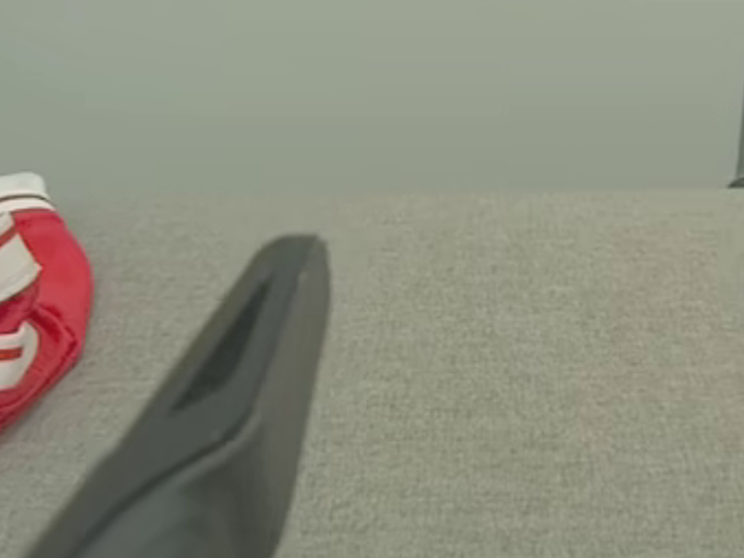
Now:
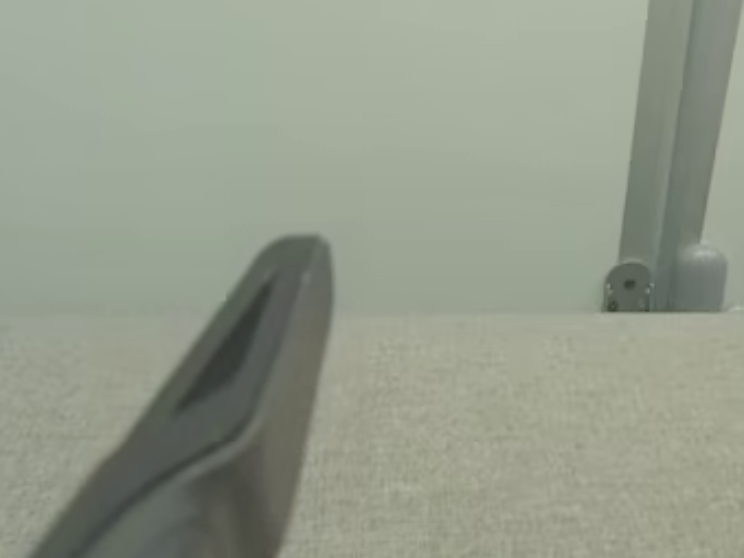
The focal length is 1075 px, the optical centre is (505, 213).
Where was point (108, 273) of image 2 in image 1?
[279, 181]
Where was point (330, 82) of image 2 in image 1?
[471, 3]
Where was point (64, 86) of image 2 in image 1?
[241, 13]
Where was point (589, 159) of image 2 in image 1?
[707, 70]
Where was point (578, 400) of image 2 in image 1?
[697, 228]
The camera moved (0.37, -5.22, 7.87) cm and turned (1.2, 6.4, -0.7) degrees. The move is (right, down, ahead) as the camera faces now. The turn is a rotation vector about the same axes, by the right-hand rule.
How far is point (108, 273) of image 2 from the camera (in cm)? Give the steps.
Same point in image 1: (279, 181)
Lens distortion: small
With the camera's turn undone = (279, 181) rotated by (-1.2, -6.4, 0.7) degrees = (150, 199)
Disparity in y = 199 - 273 = -74 px
Pixels from centre = 199 - 213 = -14 px
Depth = (focal length × move down - pixels from centre × move ahead) / disparity = (1075 × (-5.22) - (-14) × 7.87) / (-74) = (-5611.5 - (-110.18)) / (-74) = -5501.32 / (-74) = 74.3 cm
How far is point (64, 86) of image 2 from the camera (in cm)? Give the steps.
Same point in image 1: (241, 13)
Lens distortion: small
With the camera's turn undone = (241, 13) rotated by (-1.2, -6.4, 0.7) degrees = (113, 26)
Disparity in y = 26 - 86 = -60 px
Pixels from centre = 26 - 213 = -187 px
Depth = (focal length × move down - pixels from centre × move ahead) / disparity = (1075 × (-5.22) - (-187) × 7.87) / (-60) = (-5611.5 - (-1471.69)) / (-60) = -4139.81 / (-60) = 69.0 cm
